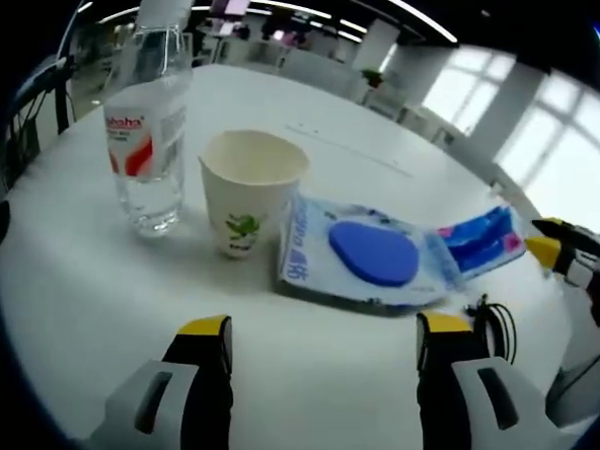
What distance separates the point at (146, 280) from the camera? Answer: 127 millimeters.
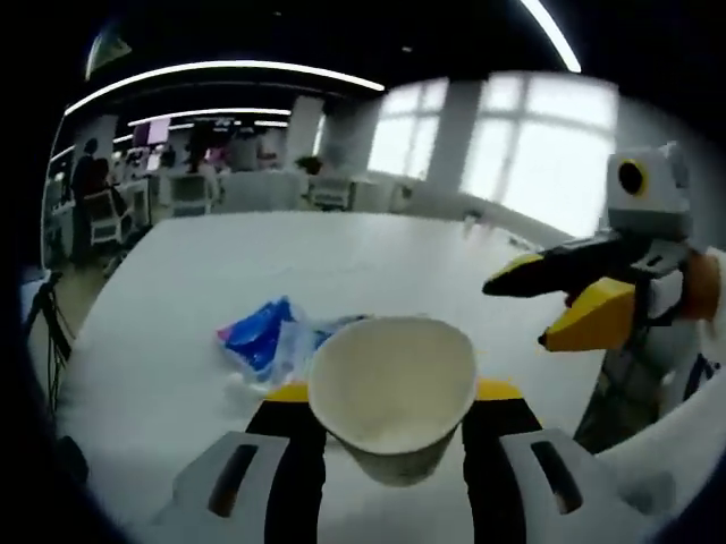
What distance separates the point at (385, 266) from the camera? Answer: 637 millimeters.
